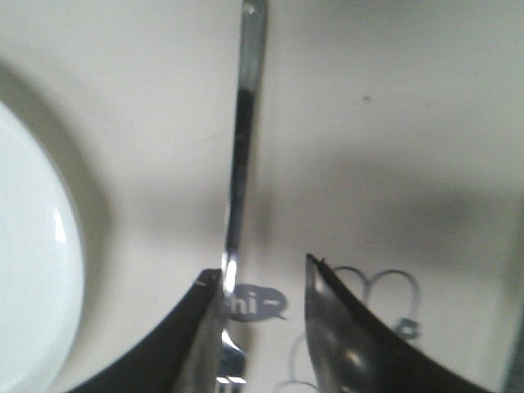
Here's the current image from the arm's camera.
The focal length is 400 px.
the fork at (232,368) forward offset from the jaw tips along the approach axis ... 4.7 centimeters
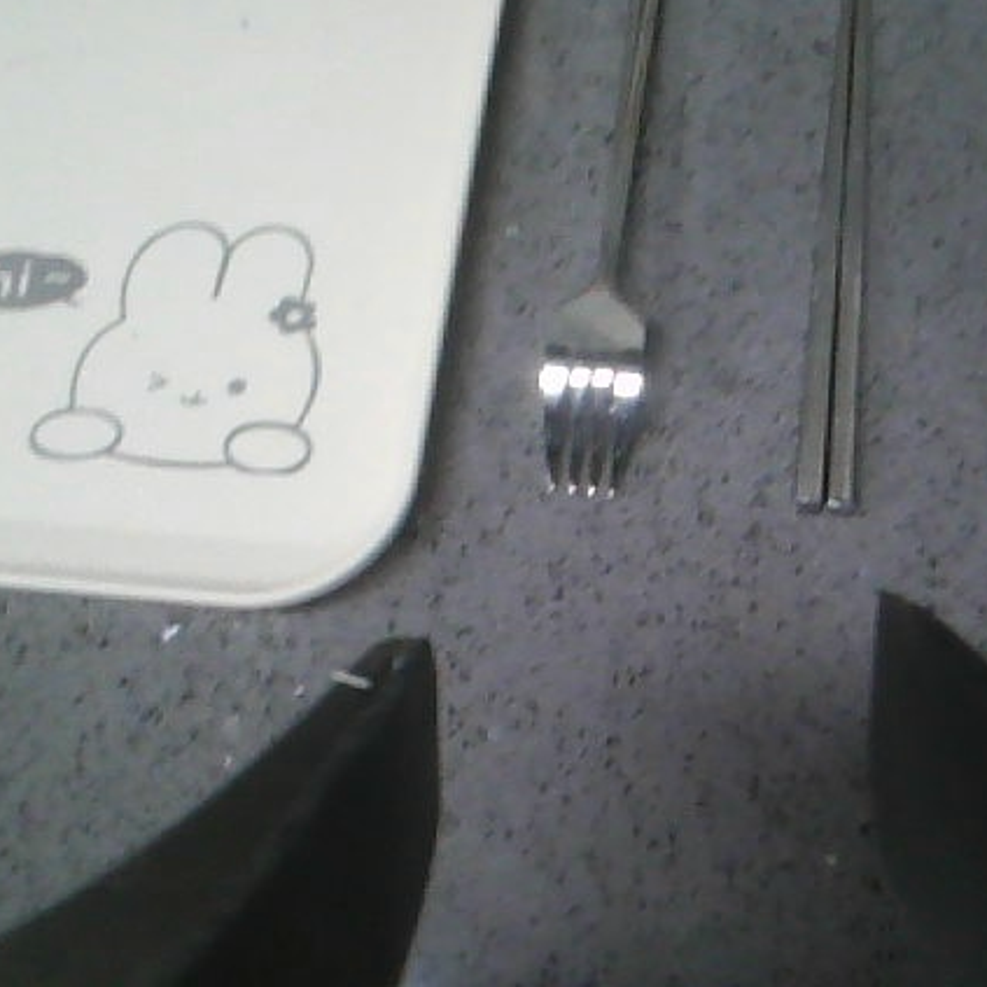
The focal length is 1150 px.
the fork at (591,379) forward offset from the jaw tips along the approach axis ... 16.8 centimeters
